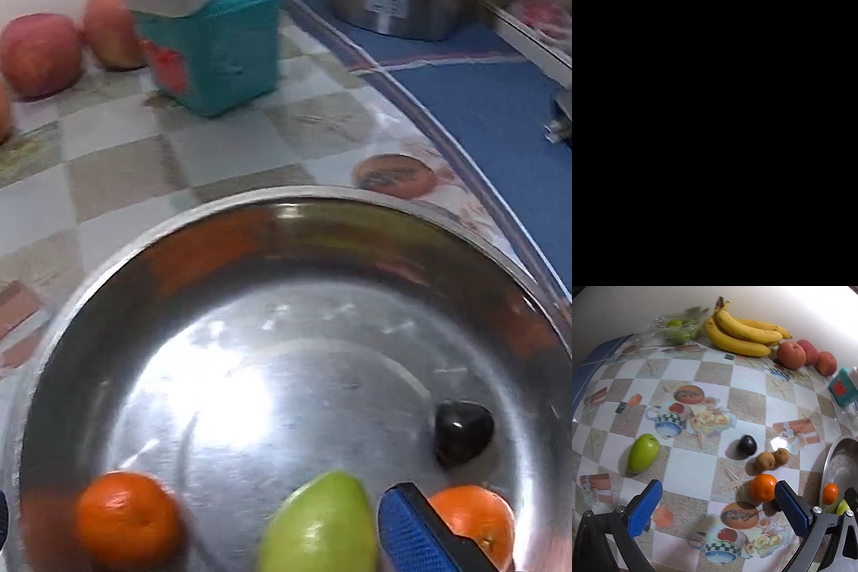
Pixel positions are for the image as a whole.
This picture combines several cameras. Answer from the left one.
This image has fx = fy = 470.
Guess how far the dark plum at <464, 431> is from the lens. Report lengths in mm. Answer: 164 millimetres.
Relative to the camera, is the teal box at <219, 41> nearer than the green fruit at <317, 552>? (yes/no) Answer: No.
How far is the steel plate at <567, 382> from me, looking through this camera? Report lengths in mm. Answer: 169 millimetres.
